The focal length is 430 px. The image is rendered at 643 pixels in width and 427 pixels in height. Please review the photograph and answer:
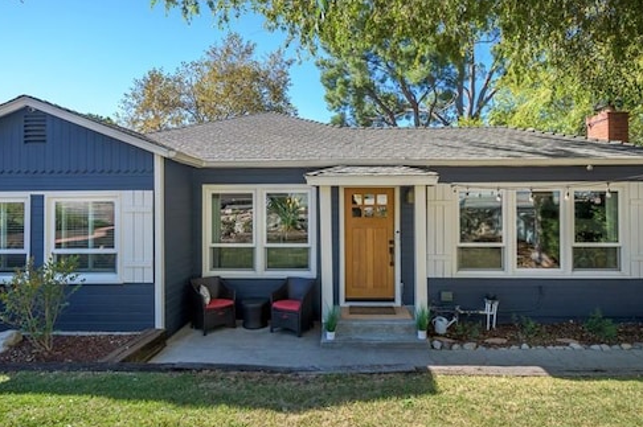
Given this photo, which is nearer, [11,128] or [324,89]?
[11,128]

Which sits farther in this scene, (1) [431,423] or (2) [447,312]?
(2) [447,312]

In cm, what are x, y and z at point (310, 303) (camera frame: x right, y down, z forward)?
(-21, 159, 773)

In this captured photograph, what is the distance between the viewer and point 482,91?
23.9 metres

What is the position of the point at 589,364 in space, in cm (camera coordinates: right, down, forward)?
(358, 201, 608)

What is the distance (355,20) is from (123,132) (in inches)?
157

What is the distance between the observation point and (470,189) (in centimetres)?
806

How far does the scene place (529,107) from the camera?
18.9 metres

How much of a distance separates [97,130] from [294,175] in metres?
3.47

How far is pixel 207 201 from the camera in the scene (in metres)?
8.23

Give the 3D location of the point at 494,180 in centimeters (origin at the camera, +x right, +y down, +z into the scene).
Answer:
(313, -62, 800)

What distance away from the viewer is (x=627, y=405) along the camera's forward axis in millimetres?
4405

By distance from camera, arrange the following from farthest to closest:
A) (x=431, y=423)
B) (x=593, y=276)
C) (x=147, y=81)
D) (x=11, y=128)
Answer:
(x=147, y=81) > (x=593, y=276) > (x=11, y=128) > (x=431, y=423)

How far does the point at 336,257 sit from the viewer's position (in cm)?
799

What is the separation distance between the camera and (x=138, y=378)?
4.77 m

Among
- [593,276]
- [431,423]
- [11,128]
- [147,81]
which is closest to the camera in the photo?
[431,423]

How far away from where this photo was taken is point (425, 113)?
25.0 metres

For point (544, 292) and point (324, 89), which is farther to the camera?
point (324, 89)

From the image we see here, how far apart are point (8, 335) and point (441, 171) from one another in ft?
24.4

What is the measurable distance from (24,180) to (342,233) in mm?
5445

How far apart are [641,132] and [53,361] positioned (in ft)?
55.8

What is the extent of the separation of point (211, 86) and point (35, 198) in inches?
621

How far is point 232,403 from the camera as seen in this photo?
13.8ft
